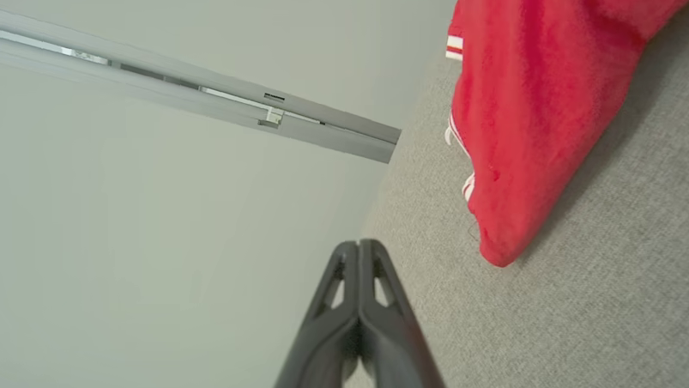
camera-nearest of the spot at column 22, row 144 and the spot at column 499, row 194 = the spot at column 499, row 194
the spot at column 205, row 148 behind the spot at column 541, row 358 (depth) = 47 centimetres
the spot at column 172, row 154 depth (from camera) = 65 centimetres
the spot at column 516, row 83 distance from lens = 17 centimetres
